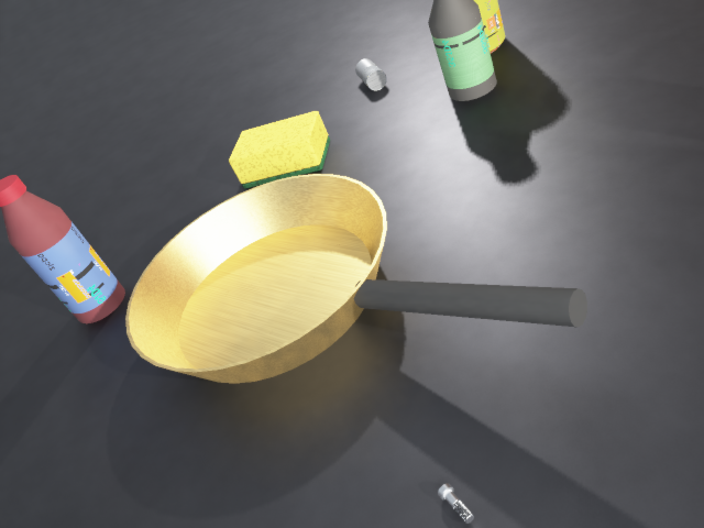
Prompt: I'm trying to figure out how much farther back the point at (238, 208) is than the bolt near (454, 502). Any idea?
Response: 281 mm

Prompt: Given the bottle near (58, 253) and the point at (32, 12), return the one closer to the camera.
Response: the bottle near (58, 253)

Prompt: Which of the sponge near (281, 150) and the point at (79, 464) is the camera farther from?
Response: the sponge near (281, 150)

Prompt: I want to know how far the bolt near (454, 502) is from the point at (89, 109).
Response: 1063 mm

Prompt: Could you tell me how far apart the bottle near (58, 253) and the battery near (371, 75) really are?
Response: 421 mm

